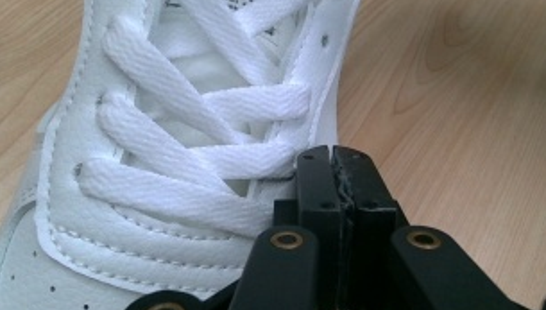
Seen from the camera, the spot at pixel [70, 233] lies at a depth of 0.102 m.
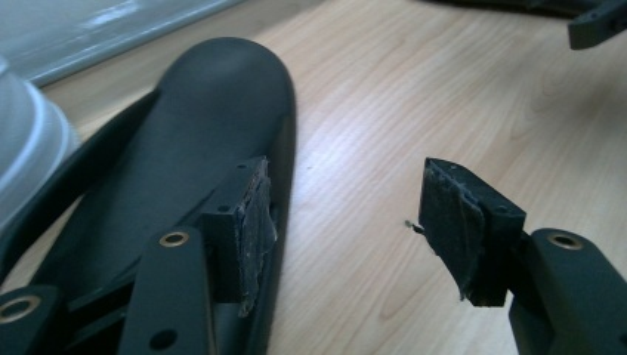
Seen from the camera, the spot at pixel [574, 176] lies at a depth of 0.256 m.
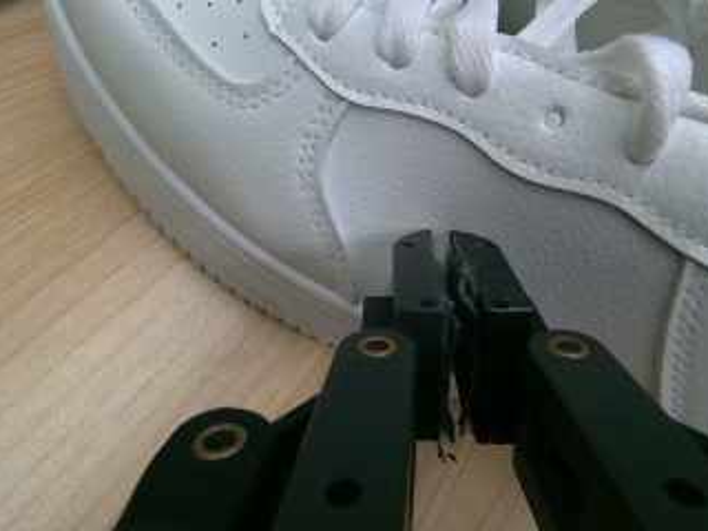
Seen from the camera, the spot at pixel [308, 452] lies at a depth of 0.054 m.
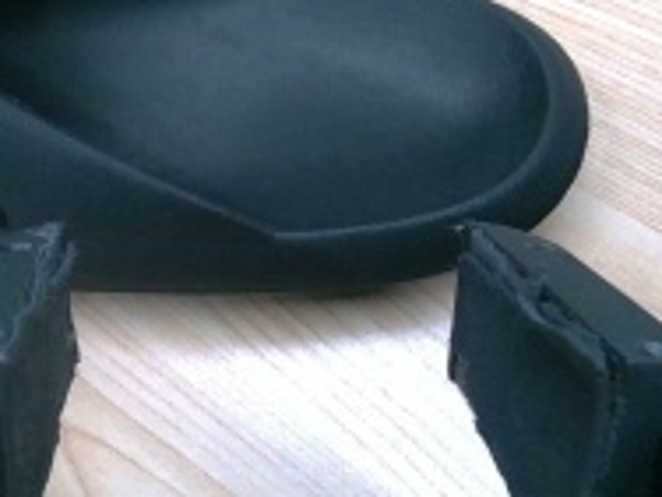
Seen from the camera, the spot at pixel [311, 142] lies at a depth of 0.196 m.
